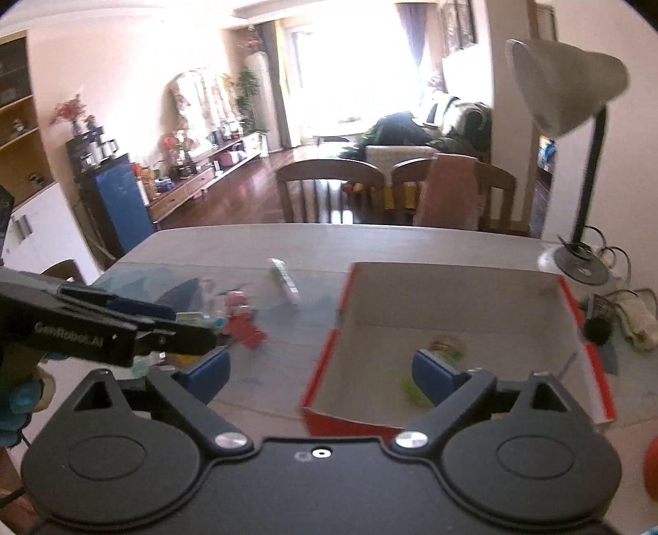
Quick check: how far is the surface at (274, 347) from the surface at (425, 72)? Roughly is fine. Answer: 468 cm
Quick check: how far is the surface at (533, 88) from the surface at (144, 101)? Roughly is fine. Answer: 340 cm
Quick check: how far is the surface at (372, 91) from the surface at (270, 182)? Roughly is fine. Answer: 221 cm
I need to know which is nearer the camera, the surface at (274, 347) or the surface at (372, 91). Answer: the surface at (274, 347)
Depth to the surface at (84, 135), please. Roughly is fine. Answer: 176 cm
